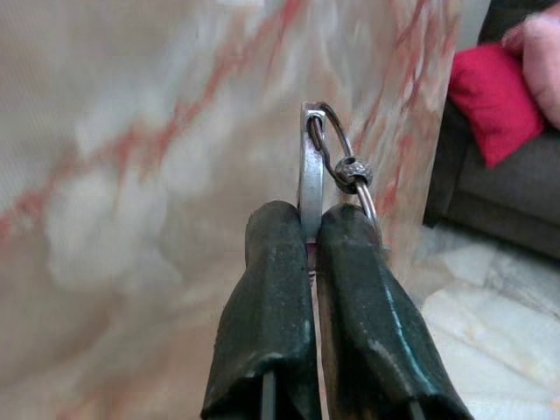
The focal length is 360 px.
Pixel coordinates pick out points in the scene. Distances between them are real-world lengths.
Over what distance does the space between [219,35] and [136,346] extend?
0.537 ft

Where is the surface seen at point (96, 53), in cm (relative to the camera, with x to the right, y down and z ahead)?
(-6.8, -5.7, 12.8)

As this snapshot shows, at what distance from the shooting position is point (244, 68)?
186mm

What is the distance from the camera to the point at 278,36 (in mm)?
199

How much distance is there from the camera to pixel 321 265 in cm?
8.3

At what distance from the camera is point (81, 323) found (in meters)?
0.157

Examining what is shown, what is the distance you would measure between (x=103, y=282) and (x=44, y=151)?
0.208 ft

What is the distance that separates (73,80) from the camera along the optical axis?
0.124 meters

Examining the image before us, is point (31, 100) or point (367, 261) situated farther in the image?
point (31, 100)

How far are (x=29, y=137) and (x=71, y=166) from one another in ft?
0.056

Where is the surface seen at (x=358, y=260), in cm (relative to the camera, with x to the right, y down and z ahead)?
(1.5, 0.9, 6.9)

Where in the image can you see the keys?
[325, 175]

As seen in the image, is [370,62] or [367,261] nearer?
[367,261]

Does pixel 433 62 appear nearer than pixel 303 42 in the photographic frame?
No

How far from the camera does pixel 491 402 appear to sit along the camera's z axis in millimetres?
854

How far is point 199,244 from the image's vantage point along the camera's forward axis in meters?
0.201

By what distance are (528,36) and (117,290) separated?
119.8 centimetres

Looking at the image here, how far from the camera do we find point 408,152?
0.463m
